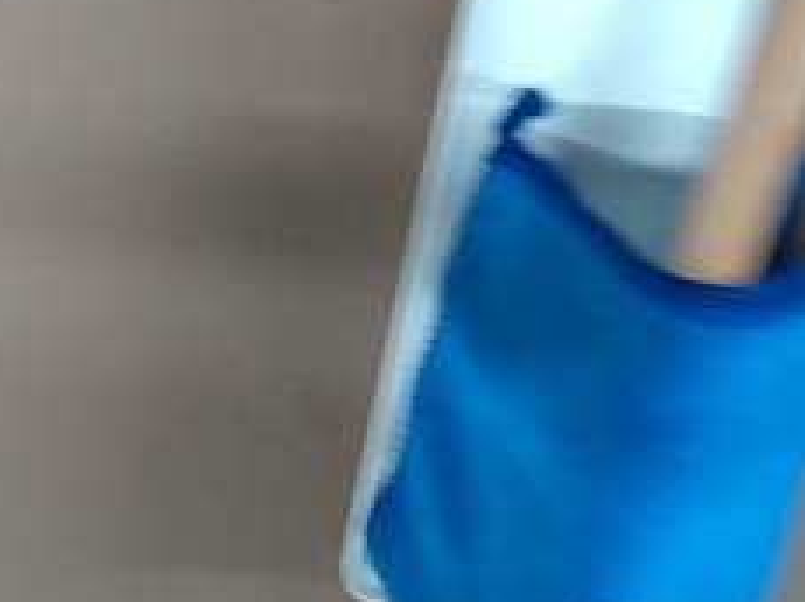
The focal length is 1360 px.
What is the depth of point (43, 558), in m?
0.45
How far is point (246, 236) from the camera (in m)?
0.42
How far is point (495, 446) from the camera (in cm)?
33.7
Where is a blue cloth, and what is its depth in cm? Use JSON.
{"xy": [624, 418], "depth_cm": 29.7}
